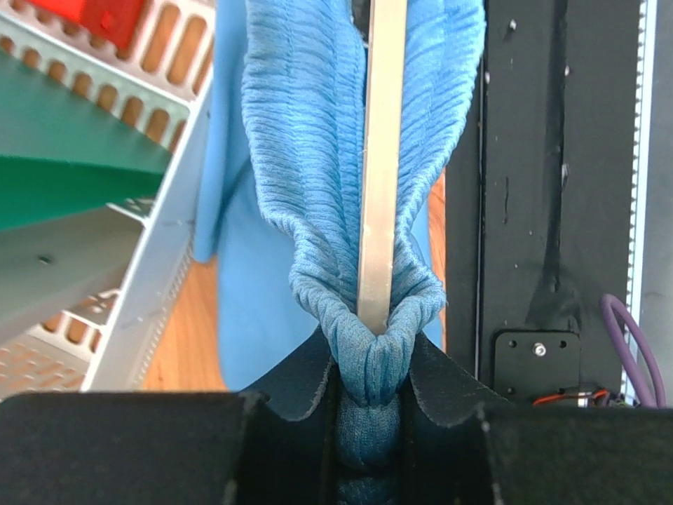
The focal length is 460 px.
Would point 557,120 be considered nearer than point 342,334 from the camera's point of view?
No

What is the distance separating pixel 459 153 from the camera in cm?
36.5

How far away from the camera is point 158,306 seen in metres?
0.376

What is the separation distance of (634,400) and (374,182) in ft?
1.262

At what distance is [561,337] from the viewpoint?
0.357m

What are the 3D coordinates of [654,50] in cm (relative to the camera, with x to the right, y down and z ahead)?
(24.7, -15.7, 33.2)

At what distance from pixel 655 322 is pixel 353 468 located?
36.1cm

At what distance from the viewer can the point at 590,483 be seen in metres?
0.029

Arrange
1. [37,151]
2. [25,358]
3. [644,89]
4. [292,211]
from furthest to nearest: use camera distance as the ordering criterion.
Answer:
[25,358], [644,89], [37,151], [292,211]

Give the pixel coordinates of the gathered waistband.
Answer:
[308,126]

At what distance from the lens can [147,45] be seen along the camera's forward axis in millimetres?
385

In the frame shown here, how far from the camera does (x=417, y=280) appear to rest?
11.1 centimetres

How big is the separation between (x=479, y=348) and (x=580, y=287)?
9.7 cm

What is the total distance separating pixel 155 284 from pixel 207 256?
0.046m

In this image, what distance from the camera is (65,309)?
0.292 m

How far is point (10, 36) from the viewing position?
39.6cm

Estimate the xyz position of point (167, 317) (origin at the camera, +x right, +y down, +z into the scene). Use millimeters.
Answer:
(-145, 56, 406)

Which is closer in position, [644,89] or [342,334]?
[342,334]
